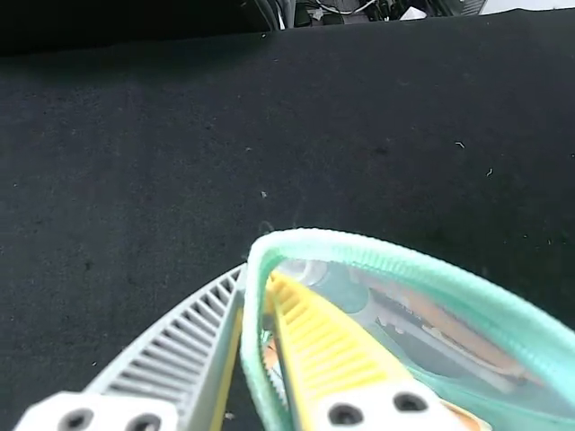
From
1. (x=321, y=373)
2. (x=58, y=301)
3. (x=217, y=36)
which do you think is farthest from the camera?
(x=217, y=36)

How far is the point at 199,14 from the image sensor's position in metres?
0.31

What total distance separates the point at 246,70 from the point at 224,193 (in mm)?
97

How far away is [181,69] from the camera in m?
0.30

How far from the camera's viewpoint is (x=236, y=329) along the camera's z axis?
0.372 ft

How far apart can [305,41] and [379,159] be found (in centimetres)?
10.8

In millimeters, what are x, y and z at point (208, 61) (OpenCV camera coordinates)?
(-52, -111, 306)

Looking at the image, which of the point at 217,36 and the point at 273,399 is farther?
the point at 217,36

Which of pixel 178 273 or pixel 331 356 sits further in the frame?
pixel 178 273

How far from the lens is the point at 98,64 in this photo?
12.10 inches

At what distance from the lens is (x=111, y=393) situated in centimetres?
8.0

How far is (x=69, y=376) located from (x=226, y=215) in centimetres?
13.6

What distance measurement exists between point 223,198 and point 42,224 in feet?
0.40

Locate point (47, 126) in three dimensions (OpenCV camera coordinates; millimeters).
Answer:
(-165, -60, 293)

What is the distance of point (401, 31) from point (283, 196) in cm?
15.7

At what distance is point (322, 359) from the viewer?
0.307 ft

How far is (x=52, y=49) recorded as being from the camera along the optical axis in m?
0.31

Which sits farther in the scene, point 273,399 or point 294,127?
point 294,127

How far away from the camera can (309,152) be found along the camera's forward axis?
285 millimetres

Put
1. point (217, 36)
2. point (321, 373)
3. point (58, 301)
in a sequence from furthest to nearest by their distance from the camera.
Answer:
point (217, 36) > point (58, 301) > point (321, 373)

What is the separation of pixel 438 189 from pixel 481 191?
2.8cm

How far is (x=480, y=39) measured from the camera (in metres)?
0.31

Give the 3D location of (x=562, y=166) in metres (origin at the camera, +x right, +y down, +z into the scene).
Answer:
(0.194, -0.030, 0.279)
